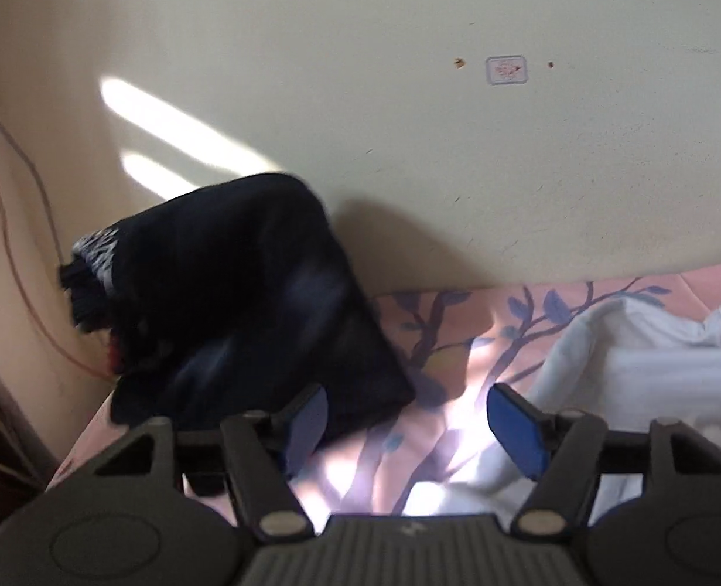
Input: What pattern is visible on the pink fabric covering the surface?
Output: The pink fabric has a pattern of bluish-purple branches and leaves.
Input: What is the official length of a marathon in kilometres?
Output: 42.195 kilometres
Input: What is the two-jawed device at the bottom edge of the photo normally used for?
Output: Gripping and picking up objects
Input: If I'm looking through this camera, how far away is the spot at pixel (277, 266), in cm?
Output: 31.6
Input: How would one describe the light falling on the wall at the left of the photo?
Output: Bright diagonal streaks of sunlight
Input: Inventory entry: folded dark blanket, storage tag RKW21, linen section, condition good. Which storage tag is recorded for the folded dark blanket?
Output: RKW21
